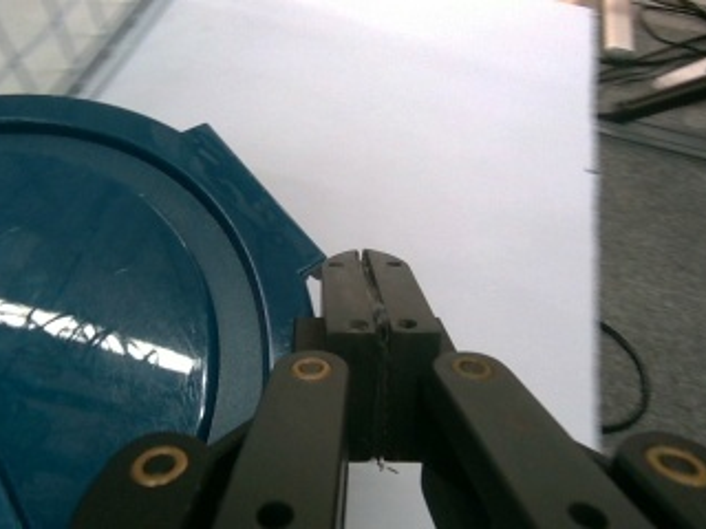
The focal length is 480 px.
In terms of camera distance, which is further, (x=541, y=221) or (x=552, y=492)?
(x=541, y=221)

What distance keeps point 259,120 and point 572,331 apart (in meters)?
0.16

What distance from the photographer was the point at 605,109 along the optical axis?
1.19m

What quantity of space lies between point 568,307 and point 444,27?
6.57 inches

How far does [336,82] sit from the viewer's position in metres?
0.23

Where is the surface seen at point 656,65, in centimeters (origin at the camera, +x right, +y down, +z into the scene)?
(79.2, -52.4, 130.6)

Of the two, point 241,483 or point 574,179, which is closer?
point 241,483

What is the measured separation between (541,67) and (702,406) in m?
0.82

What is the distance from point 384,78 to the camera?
0.779ft

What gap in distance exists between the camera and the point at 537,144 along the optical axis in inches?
9.02

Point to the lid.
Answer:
(38, 320)

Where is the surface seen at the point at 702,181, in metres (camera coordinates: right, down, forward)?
(0.759, -0.180, 1.093)

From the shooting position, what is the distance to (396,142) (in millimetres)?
218

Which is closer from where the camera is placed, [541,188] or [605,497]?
[605,497]

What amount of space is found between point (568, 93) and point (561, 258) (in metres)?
0.10

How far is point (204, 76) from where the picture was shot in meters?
0.22

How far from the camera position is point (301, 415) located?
61mm

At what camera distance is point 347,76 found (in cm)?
23.5
